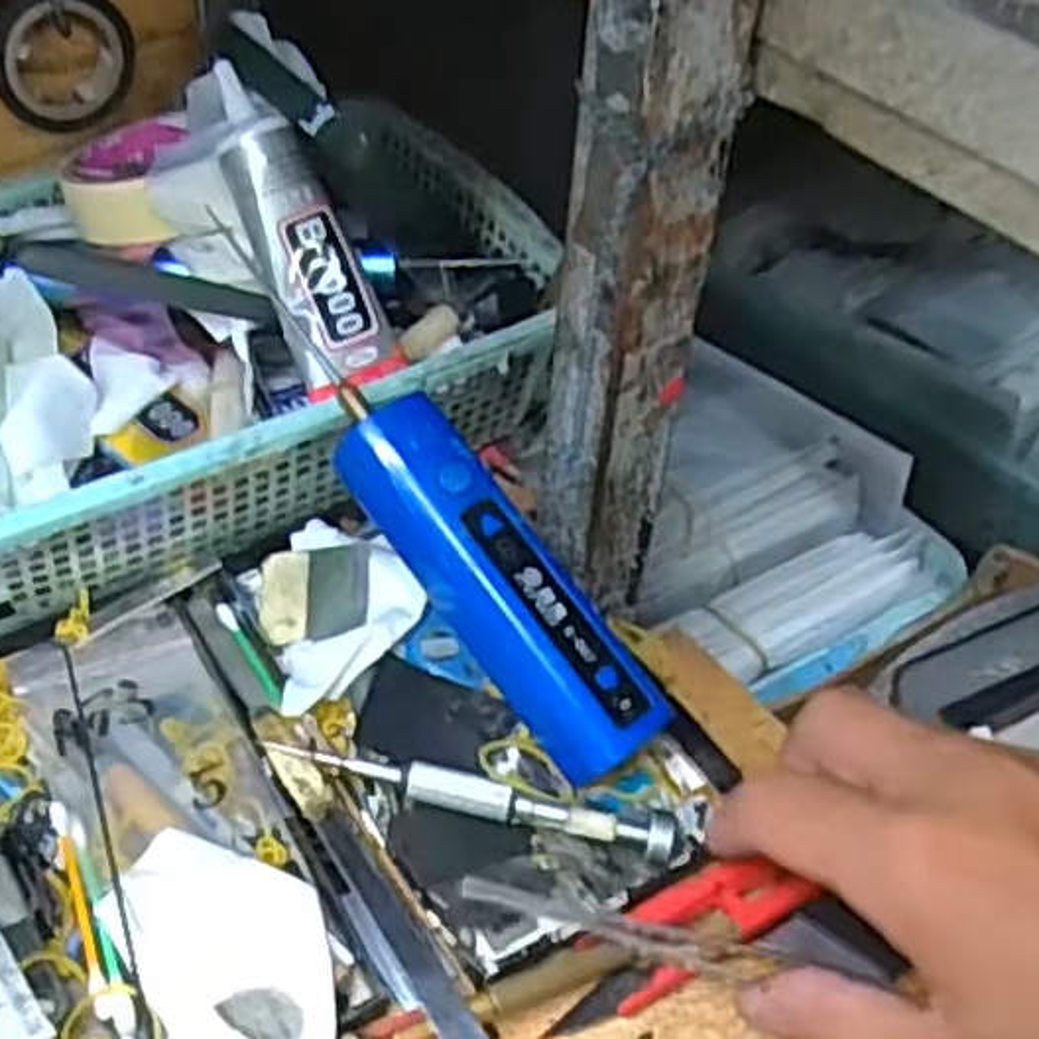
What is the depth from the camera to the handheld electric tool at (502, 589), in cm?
38.9
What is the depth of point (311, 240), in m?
0.432
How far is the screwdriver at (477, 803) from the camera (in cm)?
37.6
